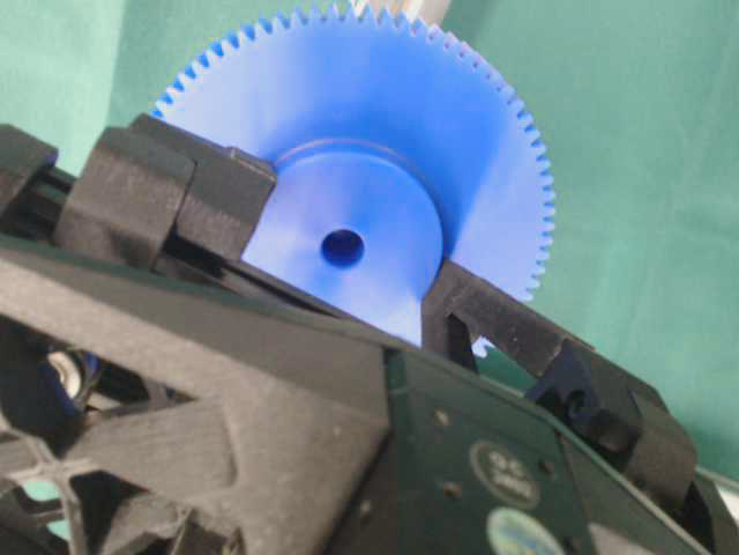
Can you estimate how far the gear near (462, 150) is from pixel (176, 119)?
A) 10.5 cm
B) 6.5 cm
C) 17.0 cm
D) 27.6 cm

B

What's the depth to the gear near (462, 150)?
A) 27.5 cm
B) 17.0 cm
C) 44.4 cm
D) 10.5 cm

B

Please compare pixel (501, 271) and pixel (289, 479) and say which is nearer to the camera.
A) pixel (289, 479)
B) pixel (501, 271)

A

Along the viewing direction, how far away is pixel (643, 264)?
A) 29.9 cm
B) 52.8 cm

A

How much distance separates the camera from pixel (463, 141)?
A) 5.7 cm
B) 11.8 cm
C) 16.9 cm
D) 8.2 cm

C

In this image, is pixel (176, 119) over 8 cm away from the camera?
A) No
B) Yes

B

